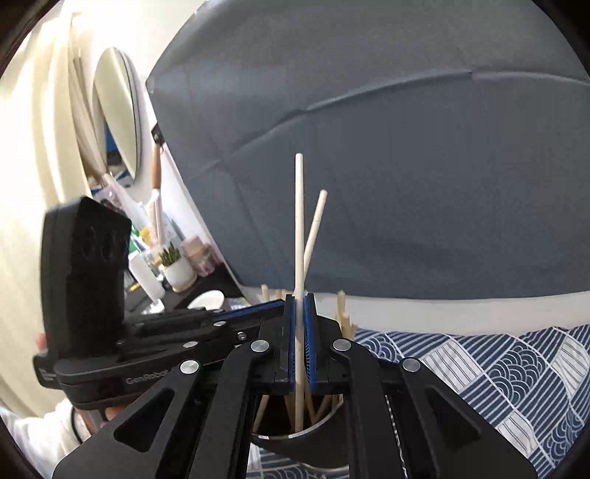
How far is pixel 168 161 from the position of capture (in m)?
0.488

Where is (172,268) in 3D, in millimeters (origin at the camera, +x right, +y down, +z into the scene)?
(-307, 58, 514)

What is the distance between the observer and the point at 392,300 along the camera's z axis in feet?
1.156

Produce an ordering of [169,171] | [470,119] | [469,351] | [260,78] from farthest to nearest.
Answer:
[169,171] → [260,78] → [469,351] → [470,119]

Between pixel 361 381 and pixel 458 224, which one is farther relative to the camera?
pixel 458 224

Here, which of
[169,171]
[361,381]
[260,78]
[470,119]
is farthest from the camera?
[169,171]

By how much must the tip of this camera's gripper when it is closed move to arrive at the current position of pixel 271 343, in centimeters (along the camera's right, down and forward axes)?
(-1.0, 0.2, -4.8)

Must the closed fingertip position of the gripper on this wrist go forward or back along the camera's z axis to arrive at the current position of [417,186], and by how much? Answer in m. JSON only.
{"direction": "forward", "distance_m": 0.103}

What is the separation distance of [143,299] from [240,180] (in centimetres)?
53.8

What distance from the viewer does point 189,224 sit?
58.8 cm

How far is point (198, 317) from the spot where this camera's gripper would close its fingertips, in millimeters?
73

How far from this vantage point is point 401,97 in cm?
18.4

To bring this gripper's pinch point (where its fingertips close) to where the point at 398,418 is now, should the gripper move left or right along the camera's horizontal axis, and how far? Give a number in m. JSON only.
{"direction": "right", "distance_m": 0.033}

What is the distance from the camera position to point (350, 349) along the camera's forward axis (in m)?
0.077

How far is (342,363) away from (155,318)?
0.464 feet

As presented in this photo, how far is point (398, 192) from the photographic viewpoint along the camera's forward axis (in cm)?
25.1

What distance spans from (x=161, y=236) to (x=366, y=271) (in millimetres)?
444

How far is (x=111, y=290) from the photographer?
108 millimetres

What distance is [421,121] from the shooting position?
7.37 inches

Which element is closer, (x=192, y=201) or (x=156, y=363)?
(x=156, y=363)

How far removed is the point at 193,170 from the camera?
17.53 inches

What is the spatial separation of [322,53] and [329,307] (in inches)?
16.87

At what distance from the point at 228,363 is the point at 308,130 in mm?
275

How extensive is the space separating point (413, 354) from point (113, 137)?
1.424 meters

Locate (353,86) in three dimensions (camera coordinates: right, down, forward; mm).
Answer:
(67, -177, 203)

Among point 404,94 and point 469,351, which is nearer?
point 404,94

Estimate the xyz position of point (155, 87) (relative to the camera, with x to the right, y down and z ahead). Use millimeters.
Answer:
(-326, -373, 363)
